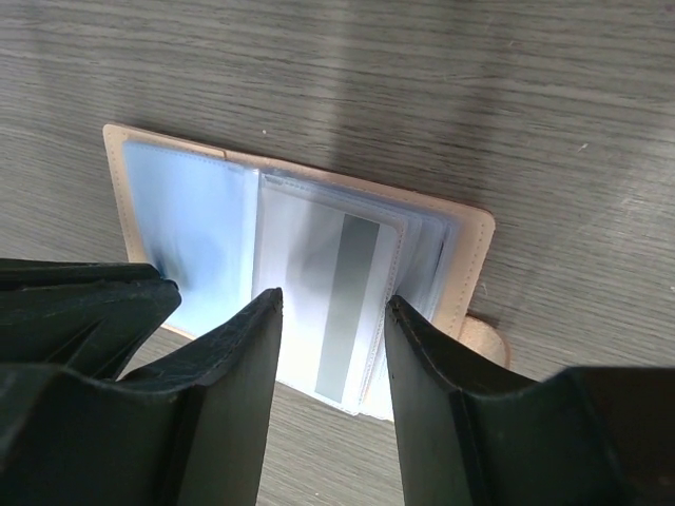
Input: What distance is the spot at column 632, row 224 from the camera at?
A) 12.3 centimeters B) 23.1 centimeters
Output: A)
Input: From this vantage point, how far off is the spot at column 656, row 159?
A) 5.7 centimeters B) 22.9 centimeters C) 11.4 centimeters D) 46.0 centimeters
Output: C)
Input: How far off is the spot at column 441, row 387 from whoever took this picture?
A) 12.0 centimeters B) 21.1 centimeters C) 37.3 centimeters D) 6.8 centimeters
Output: D)
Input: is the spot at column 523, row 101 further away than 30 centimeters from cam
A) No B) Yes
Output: A)
